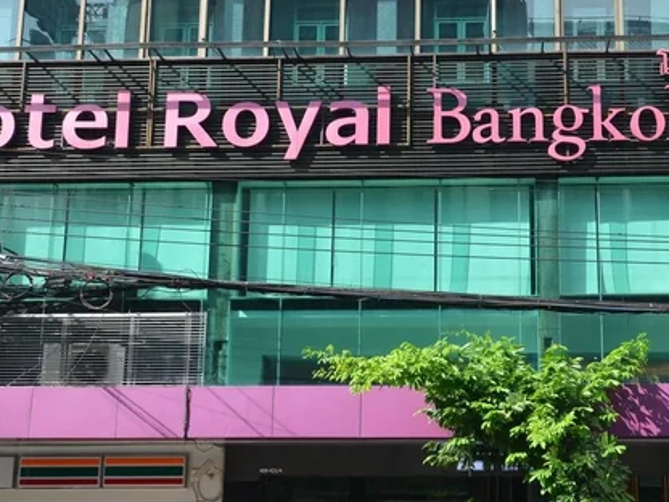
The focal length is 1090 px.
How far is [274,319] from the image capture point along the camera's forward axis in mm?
19467

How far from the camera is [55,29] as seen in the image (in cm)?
2249

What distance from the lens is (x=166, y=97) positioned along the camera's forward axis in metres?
20.9

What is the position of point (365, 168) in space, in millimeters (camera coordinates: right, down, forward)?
(596, -1491, 19984)

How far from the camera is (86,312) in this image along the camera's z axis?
19186mm

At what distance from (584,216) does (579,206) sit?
0.67ft

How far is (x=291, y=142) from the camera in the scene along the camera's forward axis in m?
20.2

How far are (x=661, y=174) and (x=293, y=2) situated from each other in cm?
796

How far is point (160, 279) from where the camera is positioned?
15.7 meters

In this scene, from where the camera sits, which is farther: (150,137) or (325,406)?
(150,137)

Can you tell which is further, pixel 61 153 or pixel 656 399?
pixel 61 153

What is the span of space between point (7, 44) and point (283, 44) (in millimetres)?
5717

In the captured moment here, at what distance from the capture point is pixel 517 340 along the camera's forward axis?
18.4m

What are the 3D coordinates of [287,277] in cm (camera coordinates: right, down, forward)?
(-83, 49, 1987)

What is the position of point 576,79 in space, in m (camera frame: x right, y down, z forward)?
(4.47, -3.16, 19.98)

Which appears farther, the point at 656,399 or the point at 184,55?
the point at 184,55

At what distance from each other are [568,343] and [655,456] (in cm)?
248

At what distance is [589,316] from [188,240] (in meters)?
7.38

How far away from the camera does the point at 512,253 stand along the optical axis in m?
19.4

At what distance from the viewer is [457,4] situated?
70.3ft

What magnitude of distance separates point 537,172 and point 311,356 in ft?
17.2
